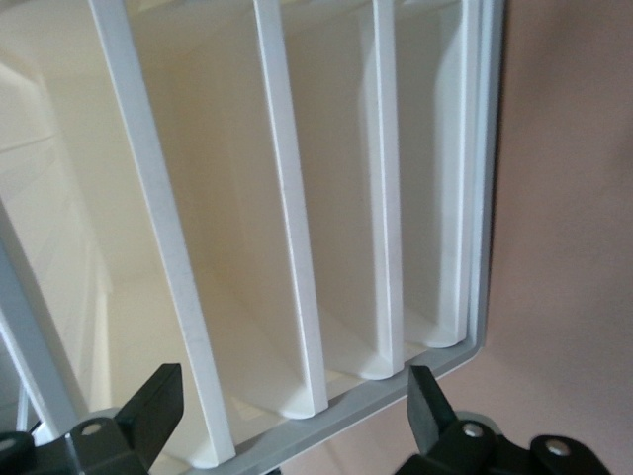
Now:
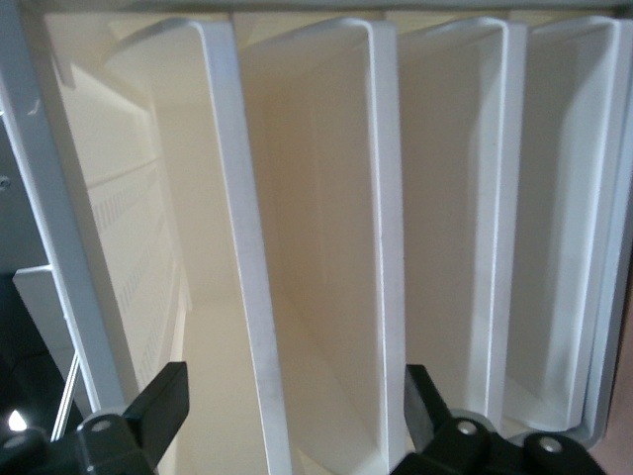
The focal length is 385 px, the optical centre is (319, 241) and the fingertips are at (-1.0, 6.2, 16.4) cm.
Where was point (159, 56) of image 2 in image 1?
[44, 20]
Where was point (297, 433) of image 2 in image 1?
[230, 385]
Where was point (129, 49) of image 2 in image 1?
[3, 15]
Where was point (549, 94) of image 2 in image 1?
[421, 59]
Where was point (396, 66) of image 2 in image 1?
[281, 33]
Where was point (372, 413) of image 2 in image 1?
[295, 352]
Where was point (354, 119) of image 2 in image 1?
[251, 83]
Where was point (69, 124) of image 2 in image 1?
out of view
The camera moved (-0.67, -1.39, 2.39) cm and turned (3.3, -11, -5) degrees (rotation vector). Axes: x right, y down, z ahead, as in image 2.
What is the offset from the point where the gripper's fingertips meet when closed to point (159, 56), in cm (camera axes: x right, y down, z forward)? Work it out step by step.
Same point in image 1: (44, 20)
Lens distortion: small
With the camera's turn undone = (44, 20) rotated by (-3.3, 11, 5) degrees = (165, 52)
Shift in x = 165 - 159 = 6 px, too small to triangulate
Depth ≈ 18.3 cm
Right of the camera = (x - centre x) · depth / focal length = (159 - 319) · 18.3 / 385 = -7.6 cm
Down from the camera = (y - centre y) · depth / focal length = (56 - 241) · 18.3 / 385 = -8.8 cm
Offset = (right, down, depth) - fingertips = (-7.6, -8.8, 18.3) - (-1.0, 6.2, 16.4) = (-6.6, -15.0, 1.9) cm
Between the fingers? no
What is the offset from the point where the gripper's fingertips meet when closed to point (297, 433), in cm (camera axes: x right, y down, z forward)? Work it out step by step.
Same point in image 1: (230, 385)
Lens distortion: small
With the camera's turn undone = (230, 385) rotated by (-3.3, 11, 5) degrees = (291, 401)
Shift in y = 401 - 433 = -32 px
Pixels from centre = 401 - 241 = 160 px
Depth = (focal length · move down - pixels from centre · move ahead) / shift = (385 · (-1.39) - 160 · 2.39) / (-32) = (-535.15 - 382.4) / (-32) = -917.55 / (-32) = 28.7 cm
Right of the camera ≈ -1.7 cm
Down from the camera ≈ 14.5 cm
Offset = (right, down, depth) - fingertips = (-1.7, 14.5, 28.7) - (-1.0, 6.2, 16.4) = (-0.7, 8.3, 12.3) cm
Between the fingers? no
